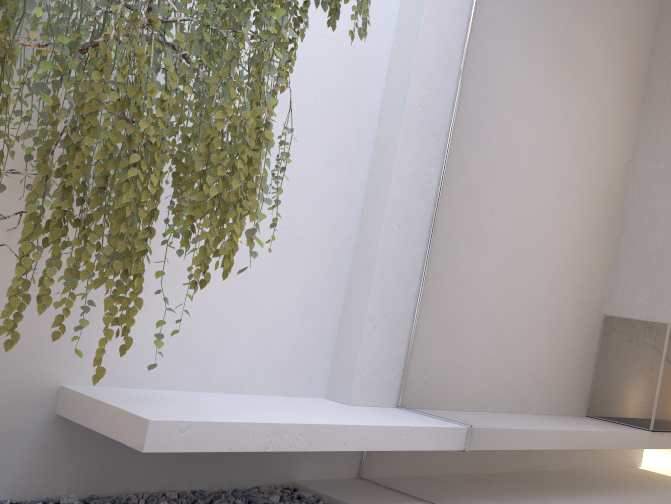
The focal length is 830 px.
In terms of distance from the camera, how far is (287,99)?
12.6 feet

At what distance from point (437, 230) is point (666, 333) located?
55.7 inches

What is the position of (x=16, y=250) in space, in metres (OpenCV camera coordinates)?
(-1.06, 0.00, 3.26)

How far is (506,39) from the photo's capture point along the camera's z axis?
3.96 m

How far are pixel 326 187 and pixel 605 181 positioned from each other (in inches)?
51.3

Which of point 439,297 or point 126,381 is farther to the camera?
point 439,297

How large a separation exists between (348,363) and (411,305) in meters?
0.41

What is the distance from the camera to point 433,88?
13.4 ft

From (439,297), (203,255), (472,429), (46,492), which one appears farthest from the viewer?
(439,297)

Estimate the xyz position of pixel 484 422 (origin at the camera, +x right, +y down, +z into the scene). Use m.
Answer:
(0.65, 0.75, 3.60)

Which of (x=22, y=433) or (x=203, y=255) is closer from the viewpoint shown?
(x=203, y=255)

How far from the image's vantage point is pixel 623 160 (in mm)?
3275

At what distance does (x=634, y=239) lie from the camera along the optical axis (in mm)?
3154

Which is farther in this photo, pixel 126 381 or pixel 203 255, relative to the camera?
pixel 126 381

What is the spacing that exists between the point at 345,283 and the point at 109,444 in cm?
122

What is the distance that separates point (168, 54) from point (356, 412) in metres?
2.19

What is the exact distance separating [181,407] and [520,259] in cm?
149

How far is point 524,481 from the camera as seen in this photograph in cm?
336

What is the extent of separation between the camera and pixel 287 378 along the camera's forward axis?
392 cm

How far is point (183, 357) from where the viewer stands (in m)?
3.63

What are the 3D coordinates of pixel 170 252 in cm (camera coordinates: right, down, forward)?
(-62, 1, 357)

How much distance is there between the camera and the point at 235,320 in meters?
3.75

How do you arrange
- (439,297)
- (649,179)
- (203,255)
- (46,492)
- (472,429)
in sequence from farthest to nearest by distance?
(439,297), (472,429), (46,492), (649,179), (203,255)
